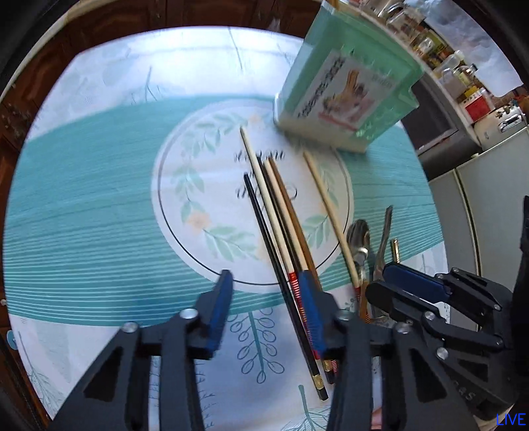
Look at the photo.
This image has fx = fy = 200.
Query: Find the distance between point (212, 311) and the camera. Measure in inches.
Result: That's 3 in.
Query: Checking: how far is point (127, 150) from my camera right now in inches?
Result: It's about 7 in away.
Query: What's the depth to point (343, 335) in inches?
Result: I'd say 3 in.
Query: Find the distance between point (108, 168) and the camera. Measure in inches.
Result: The depth is 7 in.
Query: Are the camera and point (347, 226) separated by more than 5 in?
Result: Yes.
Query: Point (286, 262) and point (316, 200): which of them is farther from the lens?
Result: Point (316, 200) is the farther one.
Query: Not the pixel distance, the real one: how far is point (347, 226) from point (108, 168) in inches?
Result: Estimated: 11 in.
